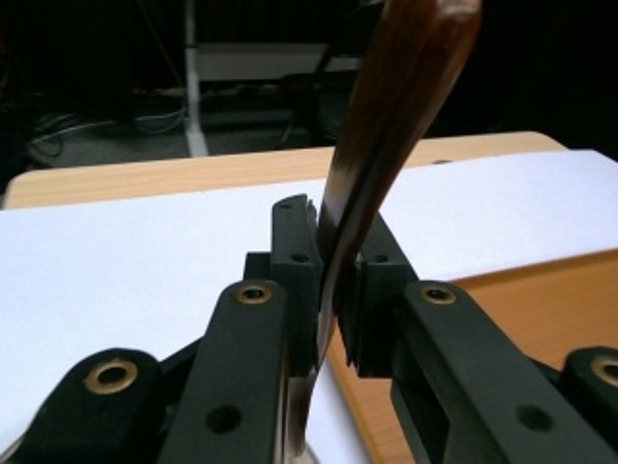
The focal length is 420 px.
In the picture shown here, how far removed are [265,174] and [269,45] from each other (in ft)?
4.354

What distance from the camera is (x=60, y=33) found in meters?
1.501

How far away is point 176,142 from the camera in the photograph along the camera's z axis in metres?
1.822

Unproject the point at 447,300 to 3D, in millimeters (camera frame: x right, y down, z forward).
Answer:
(24, 12, 75)

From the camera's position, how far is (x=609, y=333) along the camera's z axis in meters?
0.361

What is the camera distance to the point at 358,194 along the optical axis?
0.072 m

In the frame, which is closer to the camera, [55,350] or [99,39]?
[55,350]

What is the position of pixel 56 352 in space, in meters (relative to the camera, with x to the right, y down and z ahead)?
(-0.174, 0.083, 0.281)

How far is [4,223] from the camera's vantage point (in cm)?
36.8

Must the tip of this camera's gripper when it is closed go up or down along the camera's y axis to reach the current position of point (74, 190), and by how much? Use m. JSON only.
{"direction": "up", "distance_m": 0.047}

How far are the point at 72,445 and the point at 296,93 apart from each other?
1.226m

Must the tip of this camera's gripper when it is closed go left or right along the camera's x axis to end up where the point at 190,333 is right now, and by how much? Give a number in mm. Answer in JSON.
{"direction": "left", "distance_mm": 94}

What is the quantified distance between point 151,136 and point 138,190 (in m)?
1.507

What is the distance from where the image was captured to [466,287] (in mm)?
376

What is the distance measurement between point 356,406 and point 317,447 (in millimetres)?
35

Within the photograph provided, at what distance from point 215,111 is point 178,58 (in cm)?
38.6

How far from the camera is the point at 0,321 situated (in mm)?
293

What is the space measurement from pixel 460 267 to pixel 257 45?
149.6 centimetres

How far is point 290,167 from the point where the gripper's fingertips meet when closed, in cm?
42.9

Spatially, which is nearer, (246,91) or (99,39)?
(99,39)

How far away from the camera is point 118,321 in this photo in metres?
0.305

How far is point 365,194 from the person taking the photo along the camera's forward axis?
0.232 feet

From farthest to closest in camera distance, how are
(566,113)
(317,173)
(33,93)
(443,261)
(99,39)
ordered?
(33,93) > (99,39) > (566,113) > (317,173) > (443,261)

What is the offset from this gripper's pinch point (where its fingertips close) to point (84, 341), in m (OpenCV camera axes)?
(-0.165, 0.075, 0.178)

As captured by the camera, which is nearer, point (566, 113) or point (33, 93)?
point (566, 113)

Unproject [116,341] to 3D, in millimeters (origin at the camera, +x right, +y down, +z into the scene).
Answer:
(-137, 78, 293)

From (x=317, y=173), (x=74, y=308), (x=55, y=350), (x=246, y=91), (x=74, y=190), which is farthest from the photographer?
(x=246, y=91)
